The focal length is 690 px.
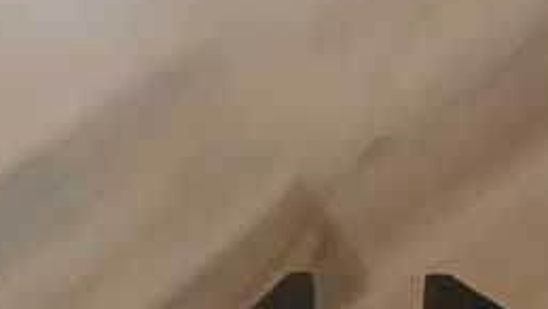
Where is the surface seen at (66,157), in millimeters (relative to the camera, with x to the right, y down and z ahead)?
(-55, 1, 186)

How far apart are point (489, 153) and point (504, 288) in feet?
0.14

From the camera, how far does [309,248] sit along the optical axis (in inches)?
7.90

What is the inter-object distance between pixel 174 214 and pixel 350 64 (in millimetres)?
66

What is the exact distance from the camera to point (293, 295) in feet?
0.31

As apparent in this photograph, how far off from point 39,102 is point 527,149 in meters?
0.15

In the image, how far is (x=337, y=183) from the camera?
0.661 ft

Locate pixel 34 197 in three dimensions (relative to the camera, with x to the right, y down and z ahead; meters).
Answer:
(-0.063, 0.012, 0.185)

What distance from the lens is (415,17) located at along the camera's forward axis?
0.20 m

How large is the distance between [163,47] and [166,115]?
0.02 meters

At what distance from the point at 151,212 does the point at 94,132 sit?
2.7 centimetres

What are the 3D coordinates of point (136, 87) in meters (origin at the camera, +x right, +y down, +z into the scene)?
(-0.037, -0.018, 0.189)

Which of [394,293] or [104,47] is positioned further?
[394,293]

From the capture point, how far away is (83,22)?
18.5 cm

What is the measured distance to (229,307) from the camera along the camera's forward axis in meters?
0.20

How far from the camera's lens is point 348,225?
0.20 metres

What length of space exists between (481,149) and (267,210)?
0.07 metres

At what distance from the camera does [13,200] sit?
0.18 metres

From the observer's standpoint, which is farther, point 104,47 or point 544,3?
point 544,3

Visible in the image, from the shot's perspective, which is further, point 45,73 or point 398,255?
point 398,255

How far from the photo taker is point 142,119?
0.621 ft
